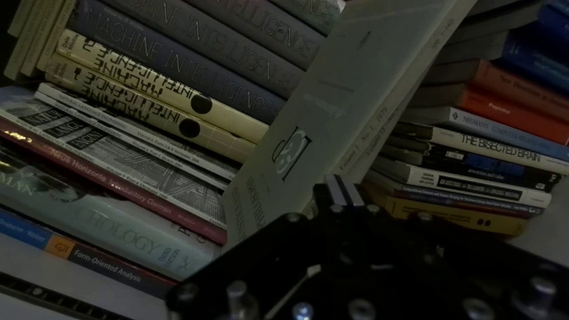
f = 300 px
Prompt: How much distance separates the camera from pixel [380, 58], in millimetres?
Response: Approx. 196 mm

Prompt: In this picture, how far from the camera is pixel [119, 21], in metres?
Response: Approx. 0.311 m

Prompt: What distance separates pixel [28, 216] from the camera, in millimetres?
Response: Approx. 314 mm

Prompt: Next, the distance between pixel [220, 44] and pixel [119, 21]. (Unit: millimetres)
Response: Approx. 102 mm

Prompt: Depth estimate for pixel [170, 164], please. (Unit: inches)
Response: Approx. 13.7 in

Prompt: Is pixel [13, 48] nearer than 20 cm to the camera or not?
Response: No

